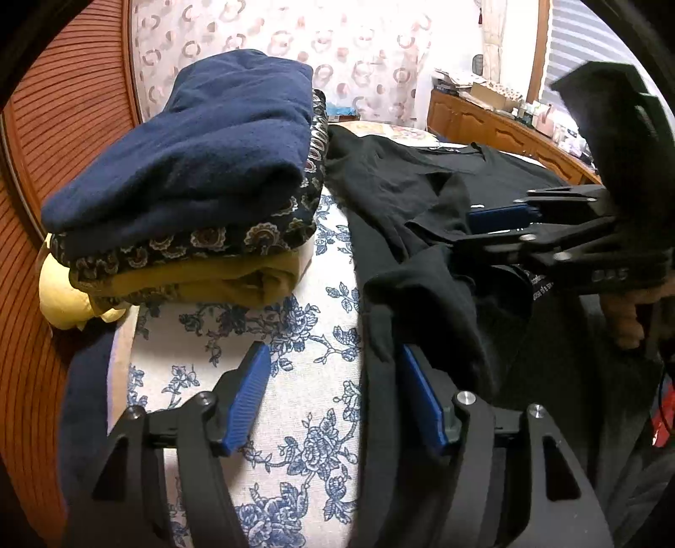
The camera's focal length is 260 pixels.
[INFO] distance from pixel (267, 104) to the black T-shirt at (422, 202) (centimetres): 14.9
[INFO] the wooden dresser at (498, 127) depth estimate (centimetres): 121.0
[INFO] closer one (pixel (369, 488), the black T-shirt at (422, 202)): pixel (369, 488)
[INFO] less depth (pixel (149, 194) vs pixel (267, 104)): pixel (149, 194)
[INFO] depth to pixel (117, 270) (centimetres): 10.5
